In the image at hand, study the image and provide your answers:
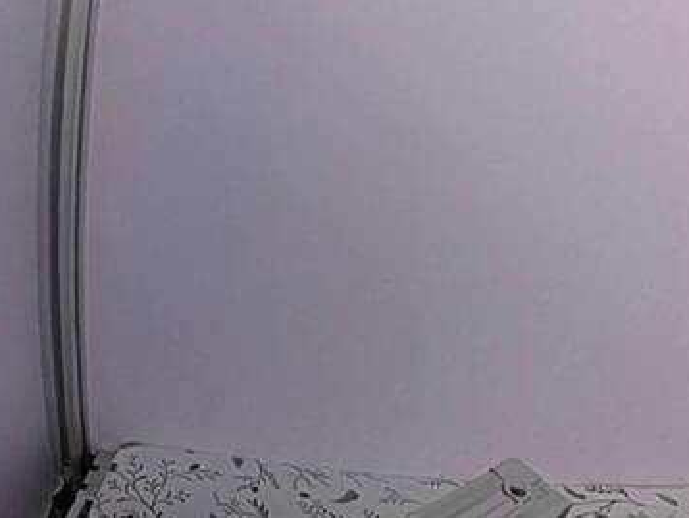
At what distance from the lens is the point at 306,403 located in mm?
578

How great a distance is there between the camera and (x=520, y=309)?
54.8 centimetres

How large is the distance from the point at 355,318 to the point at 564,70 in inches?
10.52

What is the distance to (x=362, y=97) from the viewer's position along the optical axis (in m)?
0.493

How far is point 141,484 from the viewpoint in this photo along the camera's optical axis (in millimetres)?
536

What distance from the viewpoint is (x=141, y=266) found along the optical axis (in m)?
0.536

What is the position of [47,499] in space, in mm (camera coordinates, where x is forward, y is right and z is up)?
(537, -276, -220)

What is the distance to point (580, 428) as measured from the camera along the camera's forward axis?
1.931 feet

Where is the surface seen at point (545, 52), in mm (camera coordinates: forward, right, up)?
(481, 156, 162)

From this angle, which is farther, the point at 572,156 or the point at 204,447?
the point at 204,447

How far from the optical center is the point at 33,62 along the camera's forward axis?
43.7 centimetres

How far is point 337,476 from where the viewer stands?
0.588 meters

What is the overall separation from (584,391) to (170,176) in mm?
414

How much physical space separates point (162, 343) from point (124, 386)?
0.061 meters

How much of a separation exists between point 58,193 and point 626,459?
585mm

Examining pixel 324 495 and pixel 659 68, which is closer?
pixel 659 68

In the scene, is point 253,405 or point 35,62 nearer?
point 35,62

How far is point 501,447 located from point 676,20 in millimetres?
416

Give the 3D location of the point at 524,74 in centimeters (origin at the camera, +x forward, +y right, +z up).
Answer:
(48.6, 14.0, 14.5)

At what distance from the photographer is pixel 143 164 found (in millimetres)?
508

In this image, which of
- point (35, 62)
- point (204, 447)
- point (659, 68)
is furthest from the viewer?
point (204, 447)

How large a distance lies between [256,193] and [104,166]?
12.8 centimetres

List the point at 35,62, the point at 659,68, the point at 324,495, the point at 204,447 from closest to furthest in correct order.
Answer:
the point at 35,62 → the point at 659,68 → the point at 324,495 → the point at 204,447
